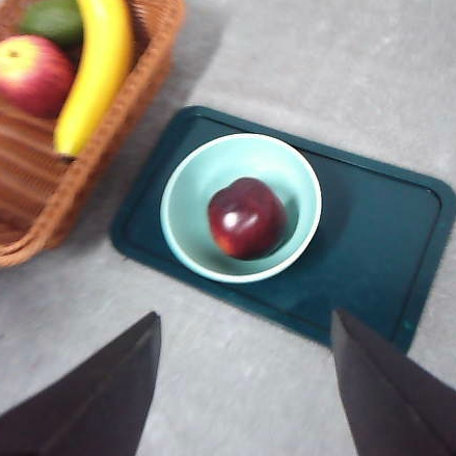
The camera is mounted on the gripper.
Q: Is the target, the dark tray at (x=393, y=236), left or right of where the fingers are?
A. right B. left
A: A
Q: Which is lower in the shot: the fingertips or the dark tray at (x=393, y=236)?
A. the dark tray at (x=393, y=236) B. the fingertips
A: B
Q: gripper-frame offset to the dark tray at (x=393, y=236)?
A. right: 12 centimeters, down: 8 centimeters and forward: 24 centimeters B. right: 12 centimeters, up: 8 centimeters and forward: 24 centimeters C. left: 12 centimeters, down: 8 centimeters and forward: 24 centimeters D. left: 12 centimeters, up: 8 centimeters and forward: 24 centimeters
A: A
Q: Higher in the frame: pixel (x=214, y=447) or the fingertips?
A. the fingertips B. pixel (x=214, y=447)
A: A
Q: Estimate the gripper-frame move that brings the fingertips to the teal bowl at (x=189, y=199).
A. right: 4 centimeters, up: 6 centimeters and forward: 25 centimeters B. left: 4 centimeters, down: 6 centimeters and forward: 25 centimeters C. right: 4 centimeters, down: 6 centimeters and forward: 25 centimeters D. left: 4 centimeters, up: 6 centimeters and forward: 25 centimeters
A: B
